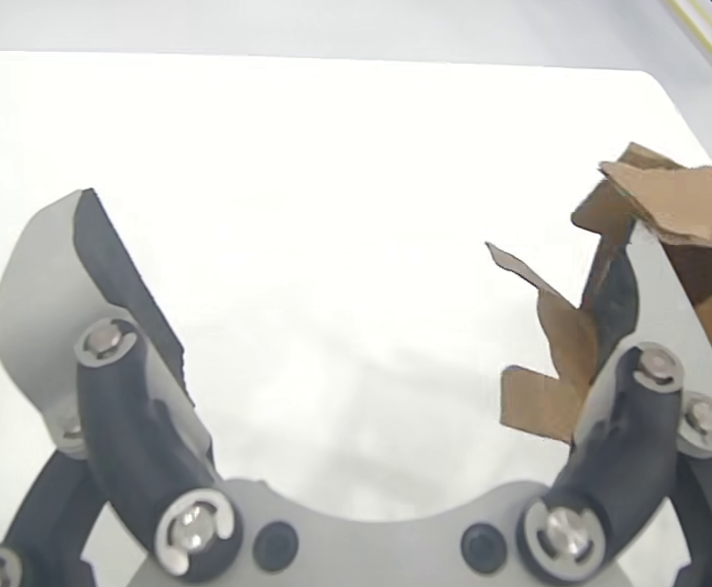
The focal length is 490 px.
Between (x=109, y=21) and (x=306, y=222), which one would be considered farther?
(x=109, y=21)

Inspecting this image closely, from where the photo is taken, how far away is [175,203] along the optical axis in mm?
307

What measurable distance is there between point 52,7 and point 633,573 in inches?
54.24

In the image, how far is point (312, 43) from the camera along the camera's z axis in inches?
50.17

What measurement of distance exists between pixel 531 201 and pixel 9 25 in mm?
1147

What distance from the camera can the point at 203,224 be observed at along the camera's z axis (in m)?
0.311

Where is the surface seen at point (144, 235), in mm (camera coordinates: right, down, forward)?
(-125, -35, 294)

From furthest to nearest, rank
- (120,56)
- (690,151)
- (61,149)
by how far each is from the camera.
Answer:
(690,151)
(120,56)
(61,149)

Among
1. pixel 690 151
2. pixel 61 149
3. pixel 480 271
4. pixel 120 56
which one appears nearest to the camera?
pixel 61 149

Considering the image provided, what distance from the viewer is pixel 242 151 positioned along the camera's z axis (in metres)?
0.338

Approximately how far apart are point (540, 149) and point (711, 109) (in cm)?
234.6

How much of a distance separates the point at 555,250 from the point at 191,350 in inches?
12.47

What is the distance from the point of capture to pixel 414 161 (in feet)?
1.312

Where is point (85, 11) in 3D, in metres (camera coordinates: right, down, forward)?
(-0.628, -0.640, 1.043)

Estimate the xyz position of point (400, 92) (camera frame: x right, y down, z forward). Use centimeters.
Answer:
(4.0, -18.0, 41.9)

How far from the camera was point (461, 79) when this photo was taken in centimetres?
46.1

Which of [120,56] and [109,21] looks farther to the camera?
[109,21]

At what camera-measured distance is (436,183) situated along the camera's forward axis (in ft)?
1.318

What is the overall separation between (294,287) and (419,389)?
0.107 m

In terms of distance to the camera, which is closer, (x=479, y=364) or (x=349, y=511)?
(x=349, y=511)

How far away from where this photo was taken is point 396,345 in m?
0.339

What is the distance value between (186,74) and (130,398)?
32.6 centimetres

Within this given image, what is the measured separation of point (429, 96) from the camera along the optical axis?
0.434 meters
